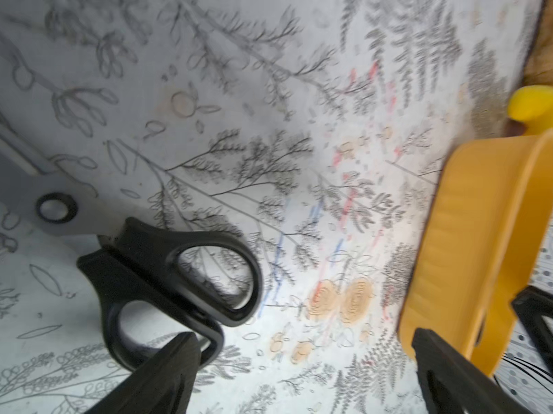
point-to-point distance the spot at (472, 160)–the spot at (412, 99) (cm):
8
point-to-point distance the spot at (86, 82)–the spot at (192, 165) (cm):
4
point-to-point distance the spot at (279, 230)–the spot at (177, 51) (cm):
9
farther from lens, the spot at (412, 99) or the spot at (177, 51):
spot at (412, 99)
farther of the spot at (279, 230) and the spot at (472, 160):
spot at (472, 160)
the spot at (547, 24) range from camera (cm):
24
